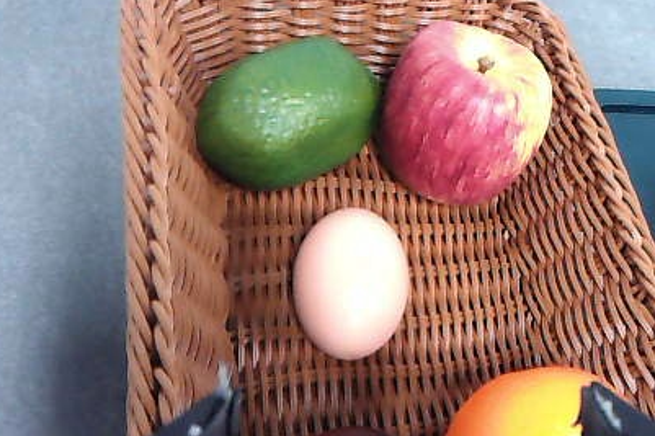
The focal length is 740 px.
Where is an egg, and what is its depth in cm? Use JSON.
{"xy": [350, 266], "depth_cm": 27.1}
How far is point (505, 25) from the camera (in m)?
0.36
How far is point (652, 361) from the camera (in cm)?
28.1
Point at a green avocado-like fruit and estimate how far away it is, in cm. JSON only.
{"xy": [291, 111], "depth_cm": 28.3}
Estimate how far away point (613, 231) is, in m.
0.30
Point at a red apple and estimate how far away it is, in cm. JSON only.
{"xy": [466, 116], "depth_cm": 29.1}
